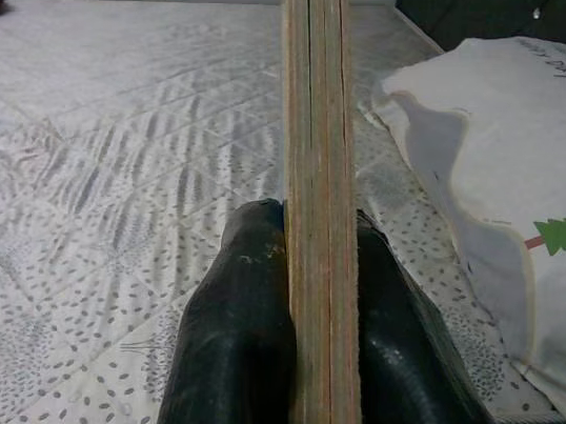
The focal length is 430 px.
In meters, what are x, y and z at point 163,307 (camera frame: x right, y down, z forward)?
(-0.130, 0.104, 0.465)

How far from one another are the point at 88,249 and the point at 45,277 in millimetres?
57

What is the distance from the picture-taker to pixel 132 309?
46.0 centimetres

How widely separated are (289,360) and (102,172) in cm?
64.9

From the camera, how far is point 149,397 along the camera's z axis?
15.47 inches

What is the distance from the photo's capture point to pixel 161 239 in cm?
54.3

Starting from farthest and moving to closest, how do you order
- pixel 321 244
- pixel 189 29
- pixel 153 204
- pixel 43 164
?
pixel 189 29 > pixel 43 164 > pixel 153 204 > pixel 321 244

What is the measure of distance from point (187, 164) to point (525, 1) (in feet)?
2.359

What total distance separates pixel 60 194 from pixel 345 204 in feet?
2.049

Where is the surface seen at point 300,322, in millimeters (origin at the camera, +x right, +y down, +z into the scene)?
(2, 16, 63)

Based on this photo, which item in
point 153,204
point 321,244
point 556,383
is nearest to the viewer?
point 321,244

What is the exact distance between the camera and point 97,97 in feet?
2.706

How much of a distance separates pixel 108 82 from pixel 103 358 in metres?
0.647

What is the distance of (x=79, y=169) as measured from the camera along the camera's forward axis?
0.644 m

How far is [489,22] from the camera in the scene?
0.925 m

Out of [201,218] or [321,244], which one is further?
[201,218]

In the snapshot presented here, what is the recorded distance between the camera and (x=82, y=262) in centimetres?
50.5

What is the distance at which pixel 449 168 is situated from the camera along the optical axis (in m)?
0.570

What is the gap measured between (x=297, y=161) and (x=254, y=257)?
1.7 cm

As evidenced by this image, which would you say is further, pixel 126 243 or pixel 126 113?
pixel 126 113

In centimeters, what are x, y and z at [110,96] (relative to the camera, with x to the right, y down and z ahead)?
(-34.3, -23.1, 83.1)

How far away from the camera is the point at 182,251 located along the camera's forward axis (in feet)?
1.732

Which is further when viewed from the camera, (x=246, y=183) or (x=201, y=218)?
(x=246, y=183)
